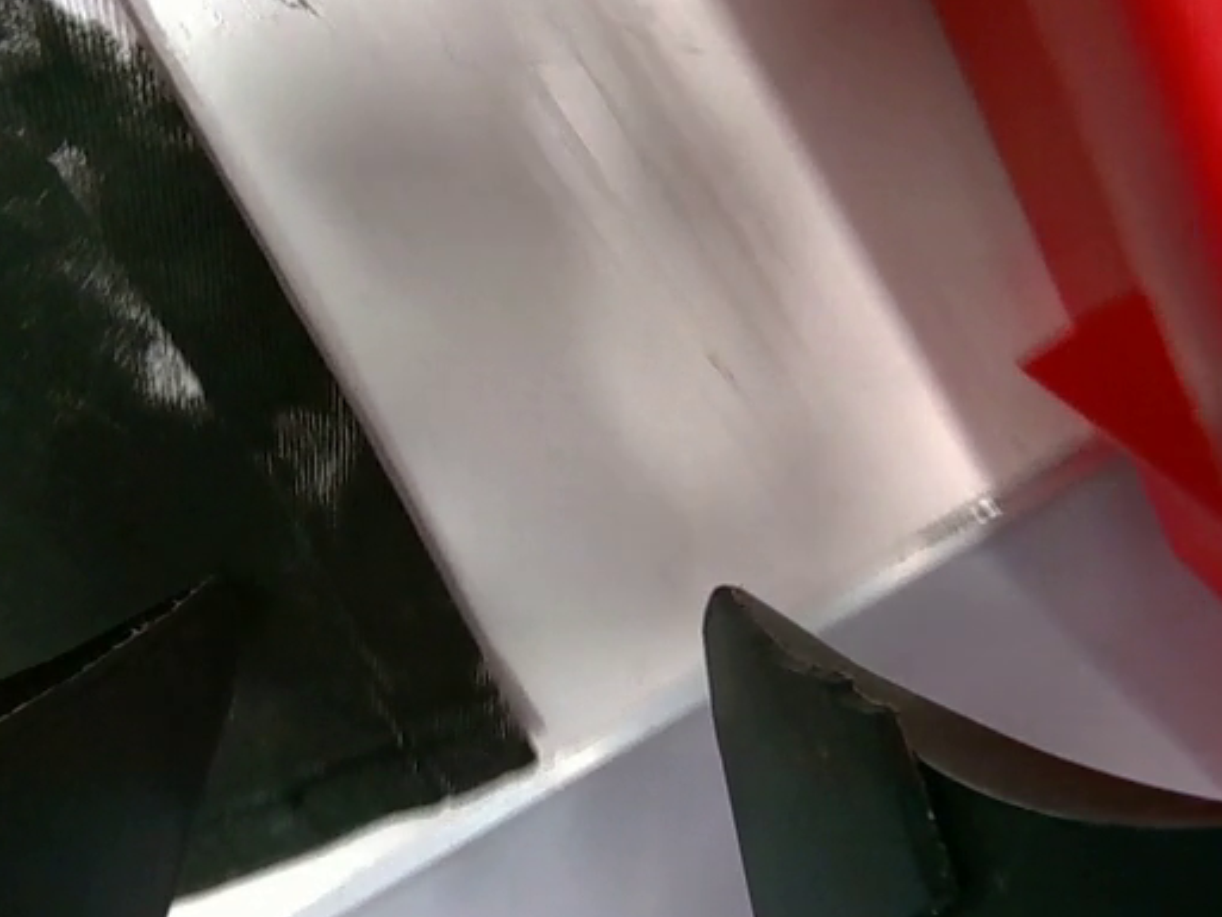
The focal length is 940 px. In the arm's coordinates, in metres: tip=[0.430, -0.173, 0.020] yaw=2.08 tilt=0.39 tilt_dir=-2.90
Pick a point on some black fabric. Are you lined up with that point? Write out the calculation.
Black fabric: pixel (44, 401)
Spot straight below the gripper: (466, 584)
Offset right in the image ≈ -0.060 m
Offset up in the image ≈ 0.035 m
Image right, in the arm's axes = (cos(yaw), sin(yaw)) = (cos(2.08), sin(2.08)) = (-0.487, 0.873)
Image up, in the arm's axes = (-sin(yaw), cos(yaw)) = (-0.873, -0.487)
Move = offset right × image right + offset up × image up = -0.060 × (-0.487, 0.873) + 0.035 × (-0.873, -0.487) = (-0.001, -0.069) m
Target = tip + move = (0.430, -0.173) + (-0.001, -0.069) = (0.429, -0.242) m
Length of the move = √((-0.001)² + (-0.069)²) = 0.069 m
Lined up (within 0.02 m)? 0.069 ≥ 0.02, so no
